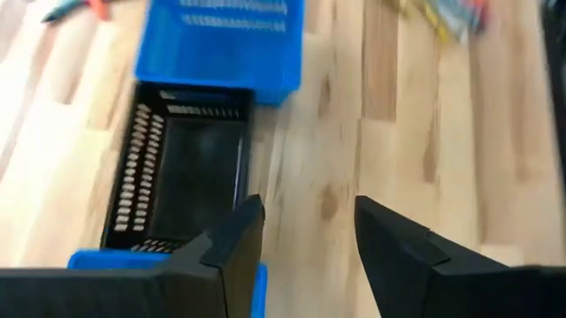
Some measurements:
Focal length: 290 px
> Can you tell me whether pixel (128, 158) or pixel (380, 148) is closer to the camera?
pixel (128, 158)
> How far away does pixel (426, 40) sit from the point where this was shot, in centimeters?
34.1
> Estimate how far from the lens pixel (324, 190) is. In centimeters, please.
29.4
